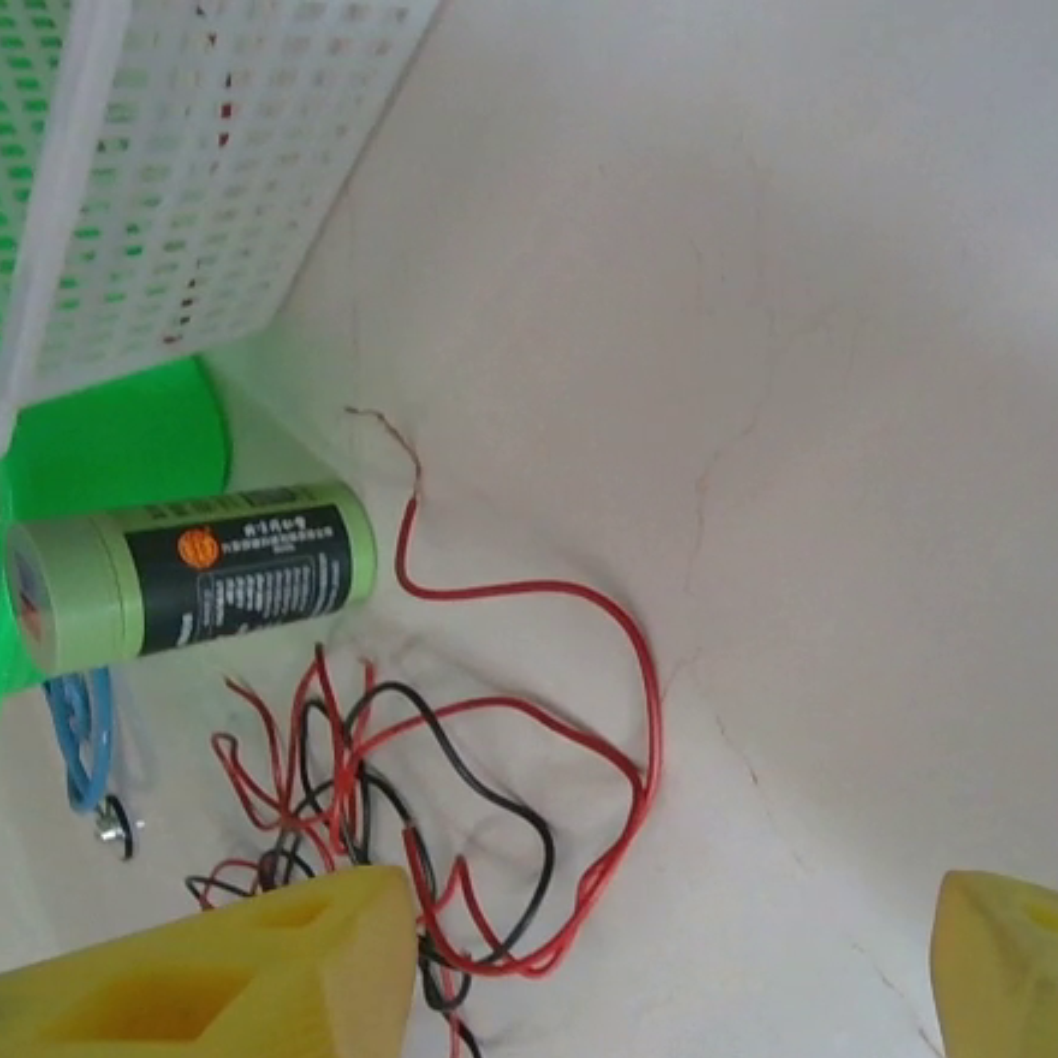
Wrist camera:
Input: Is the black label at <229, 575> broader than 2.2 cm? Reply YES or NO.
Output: YES
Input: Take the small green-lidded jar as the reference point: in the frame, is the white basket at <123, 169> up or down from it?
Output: Up
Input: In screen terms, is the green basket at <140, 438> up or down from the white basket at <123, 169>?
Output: Down
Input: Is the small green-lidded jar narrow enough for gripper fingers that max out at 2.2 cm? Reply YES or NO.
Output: NO
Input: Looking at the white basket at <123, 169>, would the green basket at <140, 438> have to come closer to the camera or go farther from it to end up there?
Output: Closer
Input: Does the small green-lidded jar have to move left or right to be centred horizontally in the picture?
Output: Right
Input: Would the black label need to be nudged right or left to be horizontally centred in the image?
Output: Right
